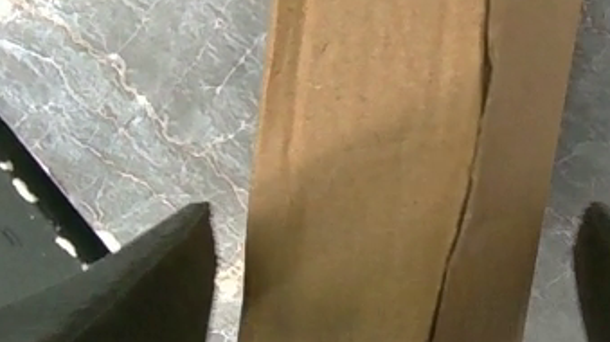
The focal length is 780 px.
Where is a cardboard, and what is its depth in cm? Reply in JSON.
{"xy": [418, 56], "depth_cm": 12.3}
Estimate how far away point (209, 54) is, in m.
0.224
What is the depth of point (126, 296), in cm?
9.7
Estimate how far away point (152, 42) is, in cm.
22.3
